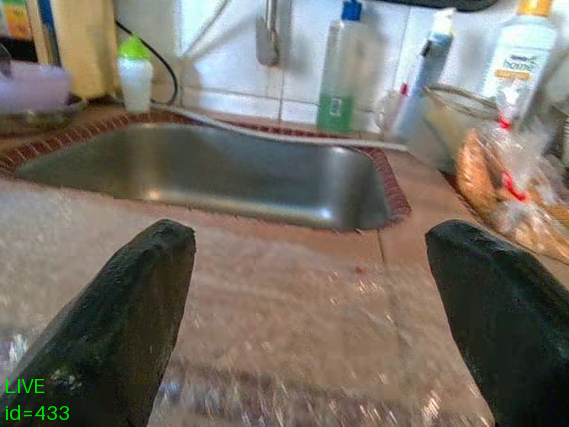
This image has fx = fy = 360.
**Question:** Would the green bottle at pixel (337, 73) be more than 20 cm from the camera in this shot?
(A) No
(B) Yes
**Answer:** (B) Yes

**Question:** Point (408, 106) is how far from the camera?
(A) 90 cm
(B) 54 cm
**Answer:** (B) 54 cm

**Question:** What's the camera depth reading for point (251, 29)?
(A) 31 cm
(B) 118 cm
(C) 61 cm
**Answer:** (C) 61 cm

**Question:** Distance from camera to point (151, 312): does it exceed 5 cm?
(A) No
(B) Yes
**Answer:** (B) Yes

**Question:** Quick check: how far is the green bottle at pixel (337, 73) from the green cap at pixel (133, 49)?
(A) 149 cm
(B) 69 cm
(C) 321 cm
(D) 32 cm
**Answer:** (D) 32 cm

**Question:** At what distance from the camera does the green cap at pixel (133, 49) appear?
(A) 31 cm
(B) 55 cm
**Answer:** (B) 55 cm

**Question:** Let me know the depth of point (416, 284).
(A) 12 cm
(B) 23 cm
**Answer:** (B) 23 cm

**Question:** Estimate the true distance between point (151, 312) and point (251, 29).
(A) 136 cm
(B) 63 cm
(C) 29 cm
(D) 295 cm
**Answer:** (B) 63 cm

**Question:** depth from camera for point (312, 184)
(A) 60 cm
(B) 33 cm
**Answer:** (A) 60 cm

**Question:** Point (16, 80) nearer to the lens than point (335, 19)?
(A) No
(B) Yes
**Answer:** (B) Yes

